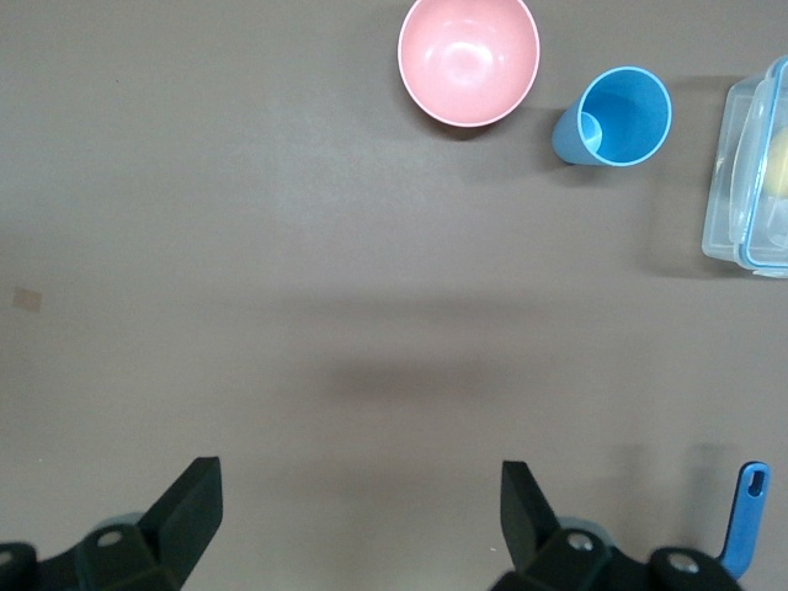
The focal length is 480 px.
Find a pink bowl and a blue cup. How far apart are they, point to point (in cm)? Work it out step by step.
Pink bowl: at (469, 52), depth ≈ 48.3 cm
Blue cup: at (617, 123), depth ≈ 48.1 cm
Offset in the image plane ≈ 16.7 cm
Depth offset = 48.3 − 48.1 = 0.2 cm
Distance = √(offset in the image plane² + depth offset²) = √(16.7² + 0.2²) = 16.7 cm
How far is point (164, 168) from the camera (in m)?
0.51
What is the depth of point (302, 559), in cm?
58.9
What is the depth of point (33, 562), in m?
0.11
